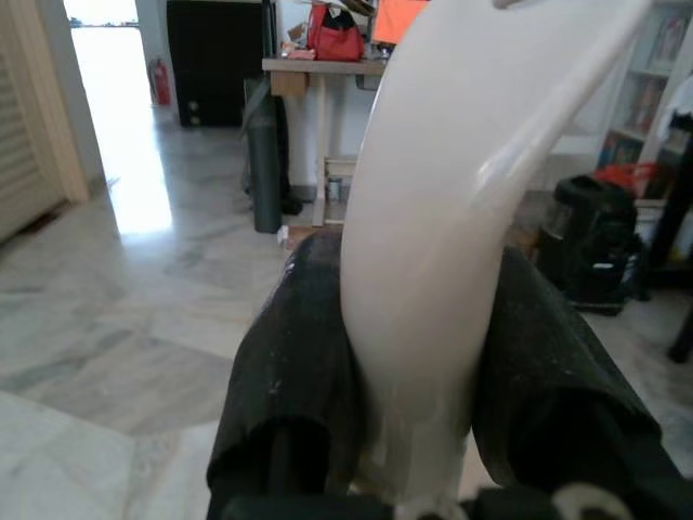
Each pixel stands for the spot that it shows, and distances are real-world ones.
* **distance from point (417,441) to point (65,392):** 50 inches
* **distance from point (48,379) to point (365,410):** 52 inches
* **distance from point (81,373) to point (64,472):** 12 inches
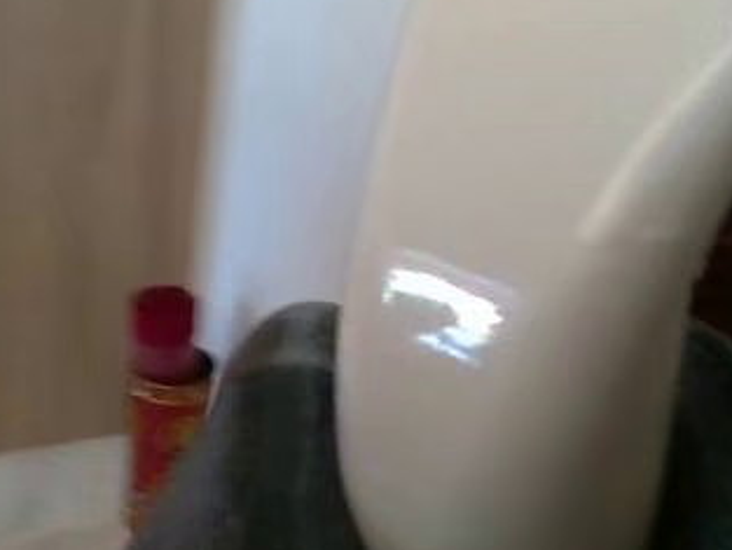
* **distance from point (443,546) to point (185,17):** 43 inches
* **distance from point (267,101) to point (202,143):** 8 inches
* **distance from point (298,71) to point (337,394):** 35 inches
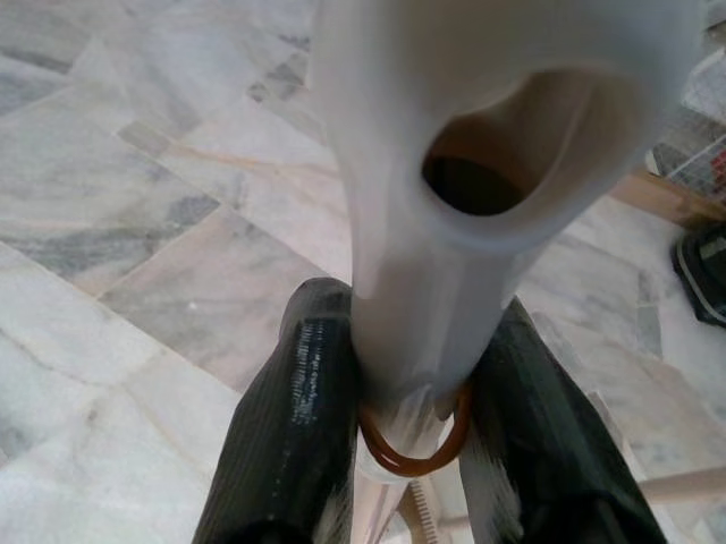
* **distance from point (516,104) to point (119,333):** 33 inches
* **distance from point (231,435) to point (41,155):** 41 inches
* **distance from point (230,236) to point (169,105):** 14 inches
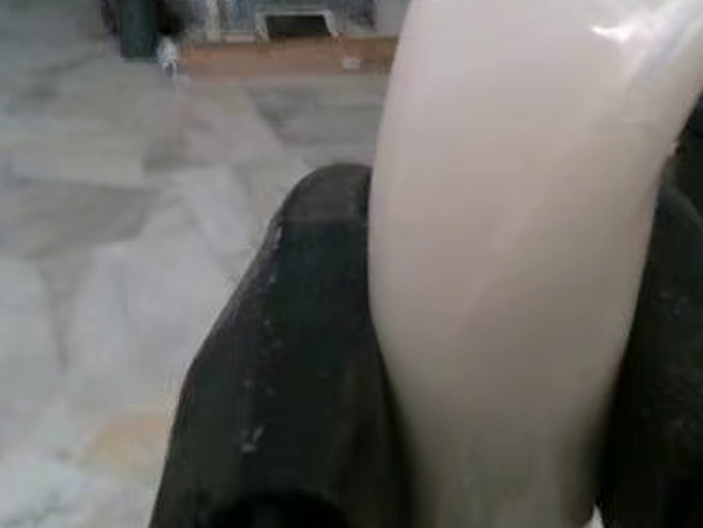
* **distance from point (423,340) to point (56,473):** 43 inches
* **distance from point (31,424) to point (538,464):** 46 inches
